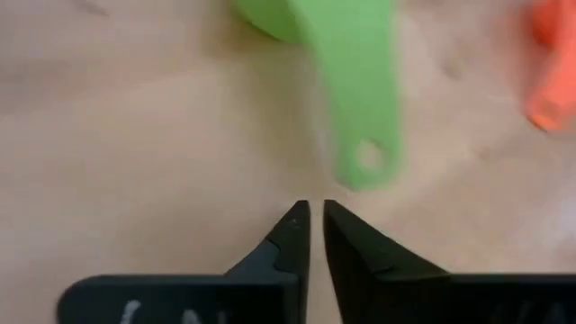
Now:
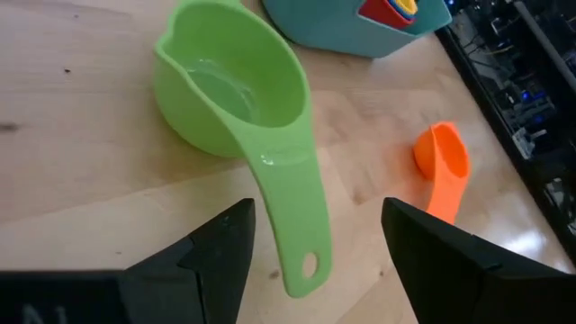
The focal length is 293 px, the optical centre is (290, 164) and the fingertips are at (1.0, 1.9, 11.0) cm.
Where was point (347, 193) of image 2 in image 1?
[435, 63]
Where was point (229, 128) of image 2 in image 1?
out of view
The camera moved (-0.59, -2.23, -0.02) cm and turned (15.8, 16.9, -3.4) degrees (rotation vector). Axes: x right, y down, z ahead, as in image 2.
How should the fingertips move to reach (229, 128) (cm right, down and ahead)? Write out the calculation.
Same point in image 1: out of view, so can't triangulate
Estimated depth ≈ 10.5 cm
Right of the camera = (x - centre x) × depth / focal length = (229 - 290) × 10.5 / 293 = -2.2 cm
Down from the camera = (y - centre y) × depth / focal length = (128 - 164) × 10.5 / 293 = -1.3 cm
Offset = (right, down, depth) - fingertips = (-2.2, -1.3, 10.5) - (1.0, 1.9, 11.0) = (-3.2, -3.2, -0.5) cm
Between the fingers? no
